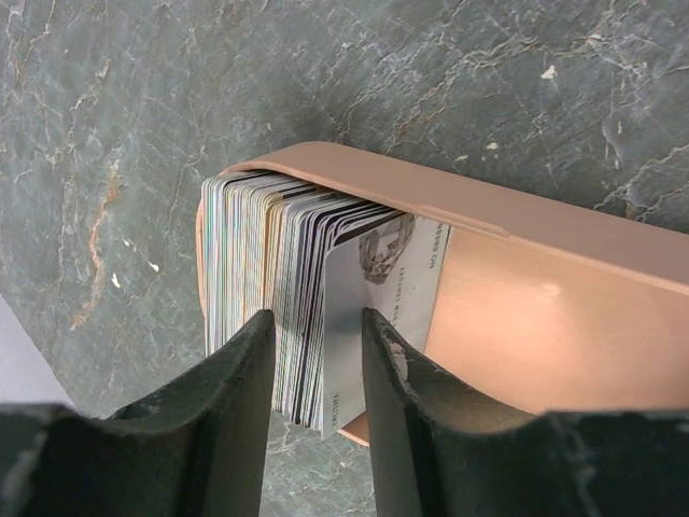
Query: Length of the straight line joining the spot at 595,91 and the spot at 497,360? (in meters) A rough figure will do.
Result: 0.10
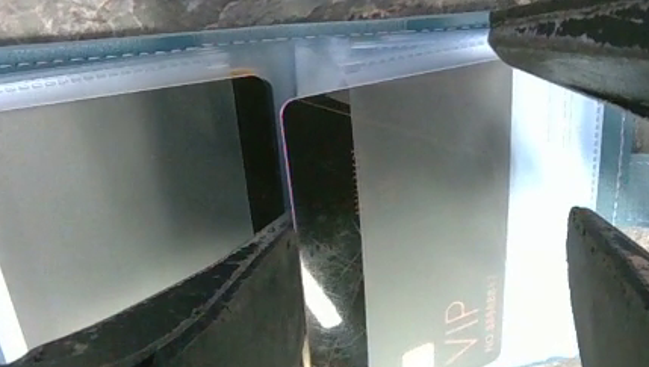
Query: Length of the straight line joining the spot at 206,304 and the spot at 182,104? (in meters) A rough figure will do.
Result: 0.06
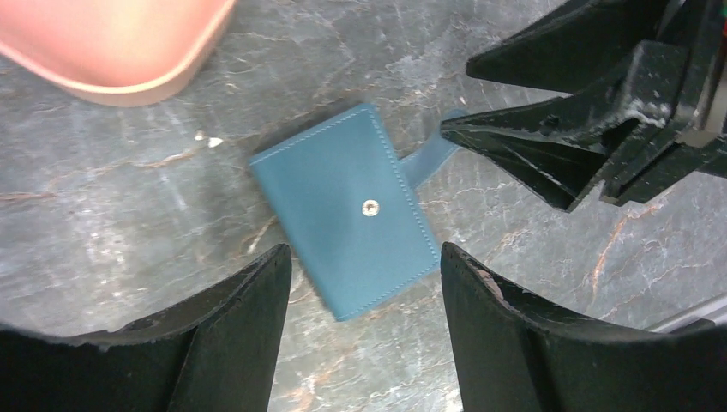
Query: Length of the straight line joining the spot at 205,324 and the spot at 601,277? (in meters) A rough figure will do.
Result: 0.35
